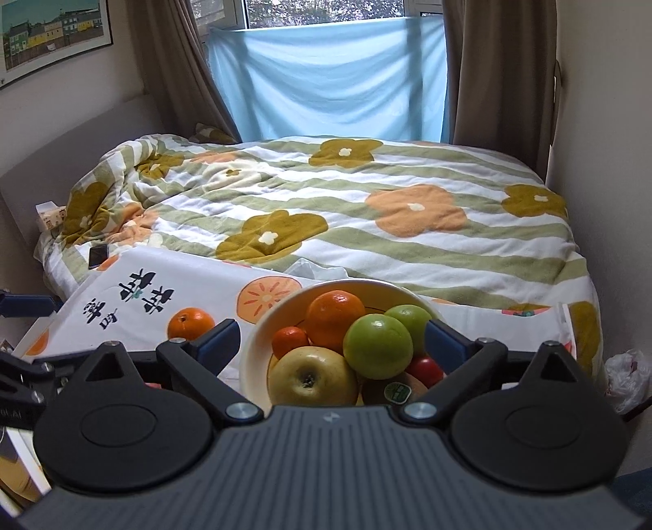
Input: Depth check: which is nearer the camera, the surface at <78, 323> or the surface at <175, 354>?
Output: the surface at <175, 354>
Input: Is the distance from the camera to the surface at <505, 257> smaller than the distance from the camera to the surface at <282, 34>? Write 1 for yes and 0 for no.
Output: 1
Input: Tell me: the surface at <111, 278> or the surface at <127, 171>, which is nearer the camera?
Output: the surface at <111, 278>
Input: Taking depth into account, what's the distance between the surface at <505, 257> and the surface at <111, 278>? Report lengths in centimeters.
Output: 81.9 cm
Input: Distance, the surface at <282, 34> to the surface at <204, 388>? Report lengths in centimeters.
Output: 170.8 cm
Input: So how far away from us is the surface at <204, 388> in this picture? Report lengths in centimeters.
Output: 6.4 cm
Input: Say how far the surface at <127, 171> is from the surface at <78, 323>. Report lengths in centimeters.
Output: 93.6 cm
